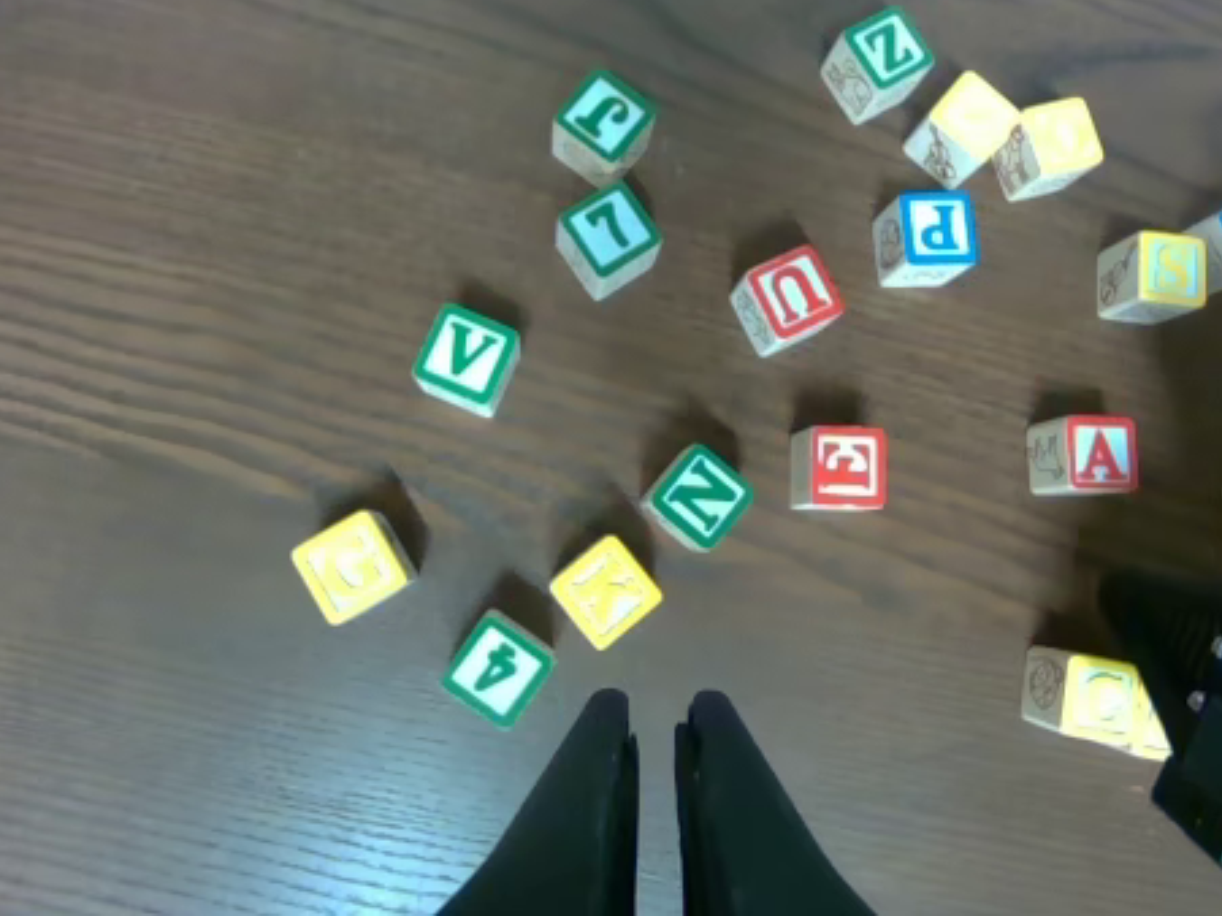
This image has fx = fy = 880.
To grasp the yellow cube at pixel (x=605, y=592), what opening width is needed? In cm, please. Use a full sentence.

For the yellow cube at pixel (x=605, y=592), the width is 3.0 centimeters.

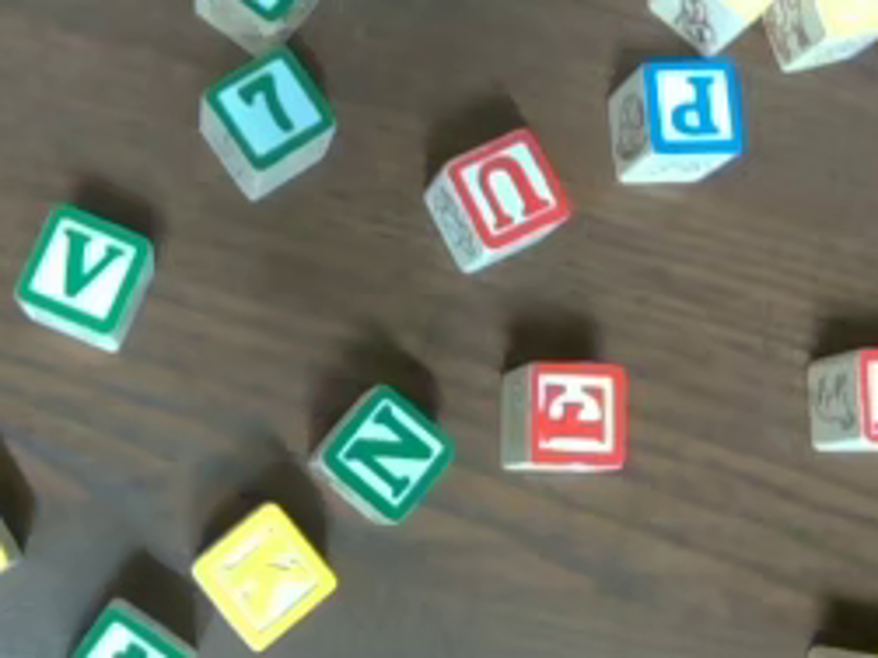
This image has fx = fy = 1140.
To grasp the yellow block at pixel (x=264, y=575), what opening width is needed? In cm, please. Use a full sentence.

For the yellow block at pixel (x=264, y=575), the width is 3.1 centimeters.

